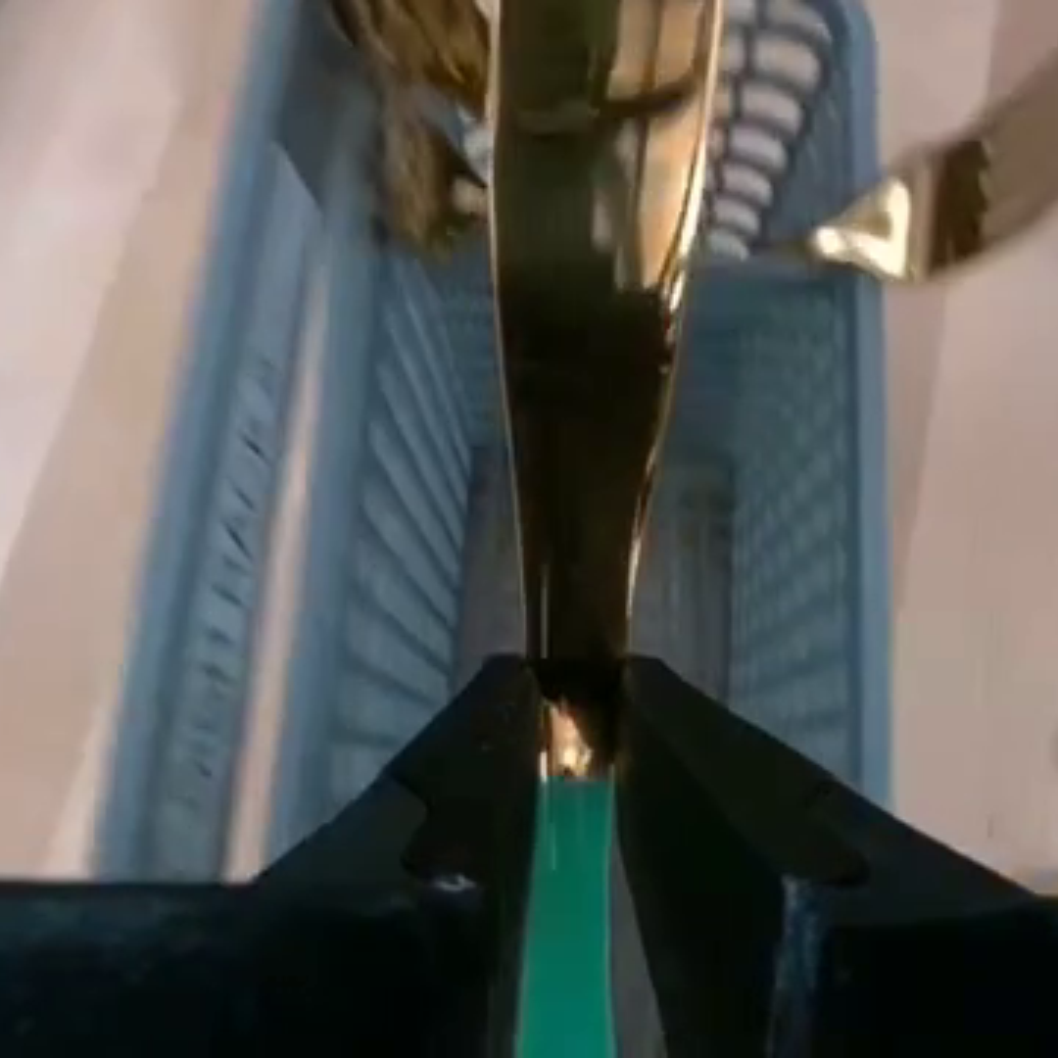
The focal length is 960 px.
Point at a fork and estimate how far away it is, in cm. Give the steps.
Pixel: (971, 189)
Opposite edges: (967, 128), (1037, 223)
Apparent size = √((1037 − 967)² + (223 − 128)²) = 118 px
Actual size ≈ 4.1 cm
Depth = focal length × actual size / apparent size = 960 × 4.1 / 118 = 33.4 cm
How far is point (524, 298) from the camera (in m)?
0.087
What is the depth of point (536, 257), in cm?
8.6
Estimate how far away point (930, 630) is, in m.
0.285
